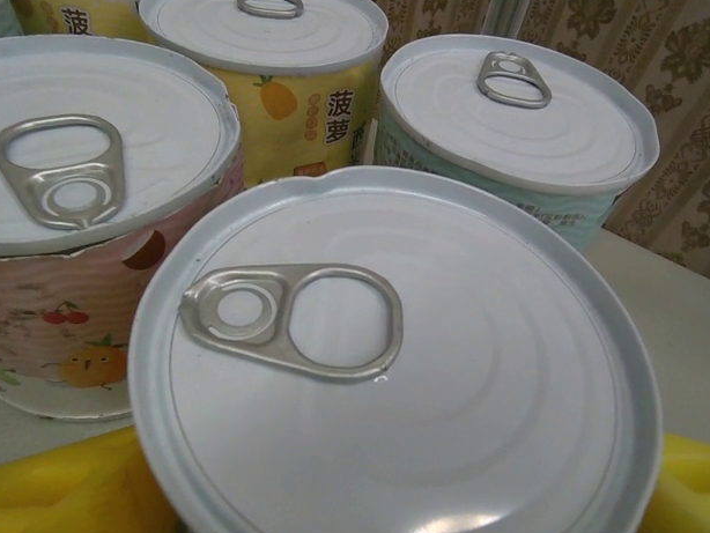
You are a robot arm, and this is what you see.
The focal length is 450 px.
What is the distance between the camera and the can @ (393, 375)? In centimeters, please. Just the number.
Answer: 6.3
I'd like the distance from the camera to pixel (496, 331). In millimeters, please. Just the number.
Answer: 70
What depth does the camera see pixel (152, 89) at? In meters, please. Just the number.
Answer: 0.104
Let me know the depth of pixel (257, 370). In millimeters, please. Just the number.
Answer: 62
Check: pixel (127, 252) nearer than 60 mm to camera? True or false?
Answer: false
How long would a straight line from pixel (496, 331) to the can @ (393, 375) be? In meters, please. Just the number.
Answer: 0.019
